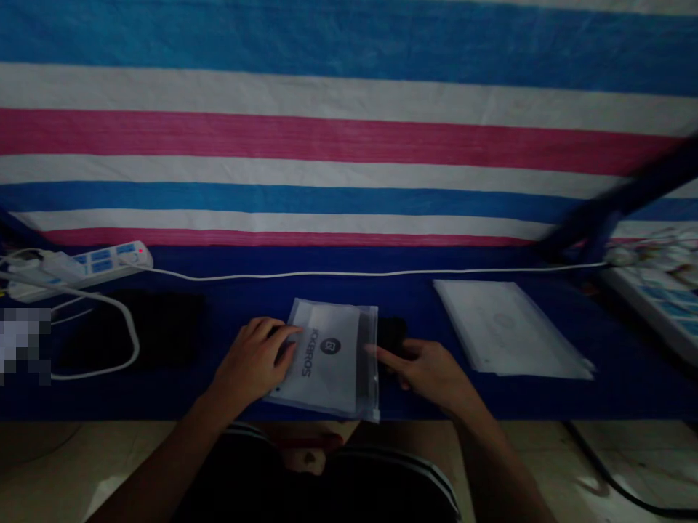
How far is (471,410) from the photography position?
0.859 ft

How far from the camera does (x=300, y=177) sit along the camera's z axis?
40.9 centimetres

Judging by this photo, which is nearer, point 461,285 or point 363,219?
point 461,285

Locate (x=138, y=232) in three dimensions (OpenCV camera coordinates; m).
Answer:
(-0.451, -0.085, 0.408)

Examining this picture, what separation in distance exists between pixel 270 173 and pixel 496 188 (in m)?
0.406

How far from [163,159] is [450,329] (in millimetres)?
605

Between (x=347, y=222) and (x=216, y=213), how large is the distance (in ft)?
0.917

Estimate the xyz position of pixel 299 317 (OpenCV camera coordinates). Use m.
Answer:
(-0.082, 0.126, 0.381)

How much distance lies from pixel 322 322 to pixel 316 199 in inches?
12.08

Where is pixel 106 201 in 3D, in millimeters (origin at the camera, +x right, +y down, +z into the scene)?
(-459, -155, 344)

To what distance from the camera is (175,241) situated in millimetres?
445

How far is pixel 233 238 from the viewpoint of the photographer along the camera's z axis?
1.573 feet

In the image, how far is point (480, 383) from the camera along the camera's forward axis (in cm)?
86.6

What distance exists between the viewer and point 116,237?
0.402 m

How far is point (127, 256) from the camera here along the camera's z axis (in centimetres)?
35.2

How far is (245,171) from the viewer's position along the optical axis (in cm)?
37.6

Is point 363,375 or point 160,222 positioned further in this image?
point 160,222

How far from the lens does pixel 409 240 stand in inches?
23.12

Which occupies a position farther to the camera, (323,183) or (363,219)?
(363,219)

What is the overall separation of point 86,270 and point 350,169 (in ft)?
1.762

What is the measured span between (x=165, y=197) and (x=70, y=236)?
26.8 centimetres
